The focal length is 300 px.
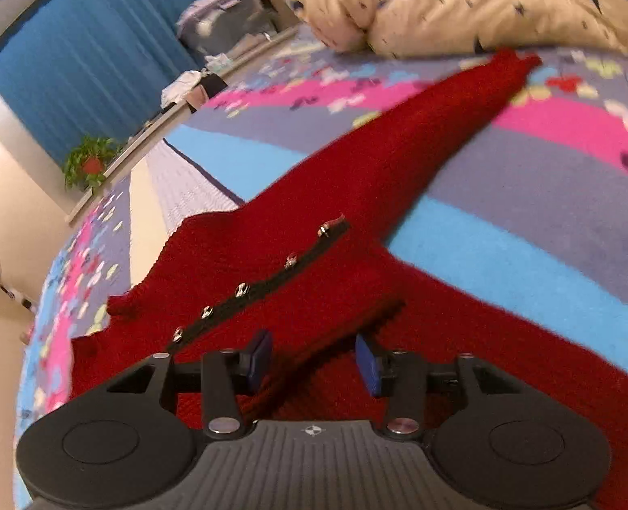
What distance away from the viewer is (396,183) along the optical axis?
0.230 metres

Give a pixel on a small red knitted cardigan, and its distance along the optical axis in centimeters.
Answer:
(350, 205), 23.5 centimeters

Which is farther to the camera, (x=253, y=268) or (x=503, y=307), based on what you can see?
(x=253, y=268)

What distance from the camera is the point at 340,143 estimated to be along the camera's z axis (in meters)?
0.313

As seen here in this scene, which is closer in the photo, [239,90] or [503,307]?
[503,307]

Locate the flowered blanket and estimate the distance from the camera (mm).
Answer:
(499, 253), 171 mm

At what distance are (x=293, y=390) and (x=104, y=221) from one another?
3.190 ft

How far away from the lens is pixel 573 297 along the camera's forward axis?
127 millimetres

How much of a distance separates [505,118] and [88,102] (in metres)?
2.612

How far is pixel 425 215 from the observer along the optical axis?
22.3cm

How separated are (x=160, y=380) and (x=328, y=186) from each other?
0.746 ft

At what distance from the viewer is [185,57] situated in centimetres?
187.9

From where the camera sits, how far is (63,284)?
69.8cm

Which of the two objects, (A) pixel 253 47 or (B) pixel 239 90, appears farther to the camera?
(A) pixel 253 47

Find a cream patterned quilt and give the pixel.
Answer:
(459, 23)

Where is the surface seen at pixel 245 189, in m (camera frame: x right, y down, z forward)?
(-0.094, -0.090, 0.403)

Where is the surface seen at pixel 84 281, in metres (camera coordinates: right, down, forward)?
(-0.552, 0.058, 0.575)

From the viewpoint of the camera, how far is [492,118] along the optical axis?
261 mm

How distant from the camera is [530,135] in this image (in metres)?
0.222

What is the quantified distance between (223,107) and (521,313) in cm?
108.2
